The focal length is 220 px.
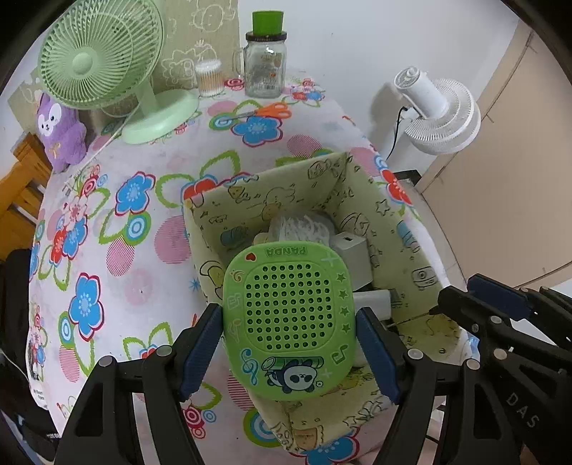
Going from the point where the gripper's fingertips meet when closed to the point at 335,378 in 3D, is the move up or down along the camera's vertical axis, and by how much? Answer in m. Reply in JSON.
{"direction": "down", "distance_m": 0.035}

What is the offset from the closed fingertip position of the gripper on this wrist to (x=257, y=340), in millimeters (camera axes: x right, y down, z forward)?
(-16, 13, -22)

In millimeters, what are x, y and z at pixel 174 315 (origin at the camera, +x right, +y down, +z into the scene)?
(-126, 72, 212)

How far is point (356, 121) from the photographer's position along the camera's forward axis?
0.674 metres

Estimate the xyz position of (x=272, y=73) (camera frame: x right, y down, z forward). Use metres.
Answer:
(-0.029, -0.318, 0.303)

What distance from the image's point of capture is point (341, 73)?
46.8 centimetres

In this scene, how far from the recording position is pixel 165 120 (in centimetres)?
30.4

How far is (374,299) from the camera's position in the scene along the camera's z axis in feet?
0.573

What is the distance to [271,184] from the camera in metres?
0.171

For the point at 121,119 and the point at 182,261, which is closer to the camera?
the point at 182,261

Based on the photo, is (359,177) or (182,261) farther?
(182,261)

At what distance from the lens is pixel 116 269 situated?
223 mm

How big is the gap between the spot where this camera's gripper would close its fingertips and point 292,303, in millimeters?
15

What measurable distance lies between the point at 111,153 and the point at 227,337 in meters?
0.439

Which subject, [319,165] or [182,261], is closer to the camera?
[319,165]

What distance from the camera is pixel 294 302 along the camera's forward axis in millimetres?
117

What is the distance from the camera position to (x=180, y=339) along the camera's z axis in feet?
0.267

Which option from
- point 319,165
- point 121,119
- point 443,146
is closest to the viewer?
point 319,165

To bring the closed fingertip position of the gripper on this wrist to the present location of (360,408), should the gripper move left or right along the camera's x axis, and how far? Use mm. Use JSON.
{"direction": "right", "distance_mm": 49}

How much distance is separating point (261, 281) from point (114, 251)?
0.250m

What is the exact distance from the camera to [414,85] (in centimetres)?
37.1

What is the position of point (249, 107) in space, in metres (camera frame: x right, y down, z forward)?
(-0.072, -0.266, 0.345)

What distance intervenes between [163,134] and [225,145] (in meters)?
0.136

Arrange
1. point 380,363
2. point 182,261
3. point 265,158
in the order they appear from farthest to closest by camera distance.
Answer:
point 265,158
point 182,261
point 380,363

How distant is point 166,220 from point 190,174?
7.7 centimetres

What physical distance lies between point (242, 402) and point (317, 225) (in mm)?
199

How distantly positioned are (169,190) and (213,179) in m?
0.066
